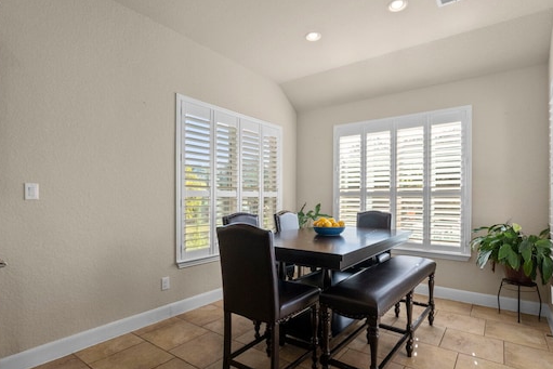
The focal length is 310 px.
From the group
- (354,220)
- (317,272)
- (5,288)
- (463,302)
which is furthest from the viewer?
(354,220)

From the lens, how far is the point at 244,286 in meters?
1.92

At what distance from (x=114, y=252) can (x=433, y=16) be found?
3677mm

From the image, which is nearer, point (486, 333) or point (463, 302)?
point (486, 333)

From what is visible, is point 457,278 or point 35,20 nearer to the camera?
point 35,20

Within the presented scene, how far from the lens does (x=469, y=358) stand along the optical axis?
89.0 inches

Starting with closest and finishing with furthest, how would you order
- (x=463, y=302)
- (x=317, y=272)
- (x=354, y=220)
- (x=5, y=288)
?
(x=5, y=288) → (x=317, y=272) → (x=463, y=302) → (x=354, y=220)

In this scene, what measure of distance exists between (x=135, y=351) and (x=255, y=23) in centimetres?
319

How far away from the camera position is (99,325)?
2734 millimetres

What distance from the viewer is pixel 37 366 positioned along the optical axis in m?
2.36

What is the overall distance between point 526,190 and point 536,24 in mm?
1647

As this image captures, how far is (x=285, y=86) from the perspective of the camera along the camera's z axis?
4.74 m

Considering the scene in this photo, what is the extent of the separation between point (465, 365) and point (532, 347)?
29.3 inches

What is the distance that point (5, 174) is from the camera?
2.30m

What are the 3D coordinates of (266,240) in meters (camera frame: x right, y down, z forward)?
(-0.05, 0.33, 1.78)

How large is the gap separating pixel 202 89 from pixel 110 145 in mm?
1246

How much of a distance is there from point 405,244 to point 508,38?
251cm

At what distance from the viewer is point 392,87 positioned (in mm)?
4050

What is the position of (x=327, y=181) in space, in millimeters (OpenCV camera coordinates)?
(805, -47, 4757)

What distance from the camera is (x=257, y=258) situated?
1.83 m

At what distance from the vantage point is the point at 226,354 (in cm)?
196

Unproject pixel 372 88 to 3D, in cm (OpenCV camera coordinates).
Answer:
(133, -131, 418)
